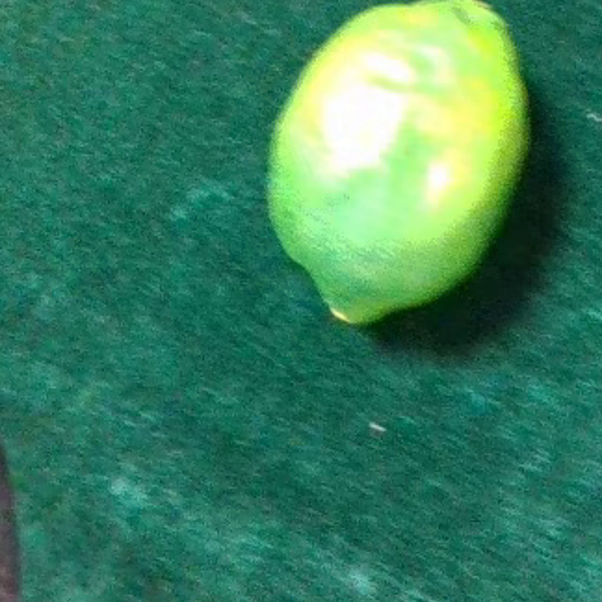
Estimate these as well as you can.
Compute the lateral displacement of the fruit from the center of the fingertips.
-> Left: 0.5cm.
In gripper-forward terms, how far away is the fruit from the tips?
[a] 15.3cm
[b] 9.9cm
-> a
